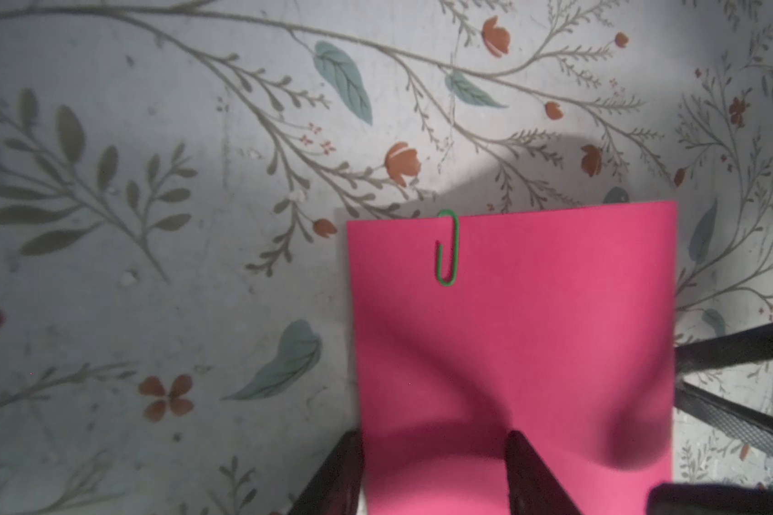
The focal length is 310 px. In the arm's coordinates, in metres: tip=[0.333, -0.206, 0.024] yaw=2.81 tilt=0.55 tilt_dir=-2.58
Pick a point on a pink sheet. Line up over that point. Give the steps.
Pink sheet: at (536, 349)
Where the gripper would land: (425, 437)
Error right in the image ≈ 0.038 m
Error up in the image ≈ 0.025 m
Image right, in the arm's axes = (cos(yaw), sin(yaw)) = (cos(2.81), sin(2.81)) = (-0.946, 0.326)
Image up, in the arm's axes = (-sin(yaw), cos(yaw)) = (-0.326, -0.946)
Move = error right × image right + error up × image up = 0.038 × (-0.946, 0.326) + 0.025 × (-0.326, -0.946) = (-0.044, -0.011) m
Goal = tip + move = (0.333, -0.206) + (-0.044, -0.011) = (0.289, -0.217) m
Length of the move = √((-0.044)² + (-0.011)²) = 0.045 m
Already lined up (within 0.02 m)? 0.045 ≥ 0.02, so no
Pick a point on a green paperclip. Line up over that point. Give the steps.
Green paperclip: at (445, 213)
Where the gripper would land: (425, 437)
Error right in the image ≈ 0.009 m
Error up in the image ≈ 0.068 m
Image right, in the arm's axes = (cos(yaw), sin(yaw)) = (cos(2.81), sin(2.81)) = (-0.946, 0.326)
Image up, in the arm's axes = (-sin(yaw), cos(yaw)) = (-0.326, -0.946)
Move = error right × image right + error up × image up = 0.009 × (-0.946, 0.326) + 0.068 × (-0.326, -0.946) = (-0.031, -0.061) m
Goal = tip + move = (0.333, -0.206) + (-0.031, -0.061) = (0.302, -0.267) m
Length of the move = √((-0.031)² + (-0.061)²) = 0.068 m
Already lined up (within 0.02 m)? 0.068 ≥ 0.02, so no
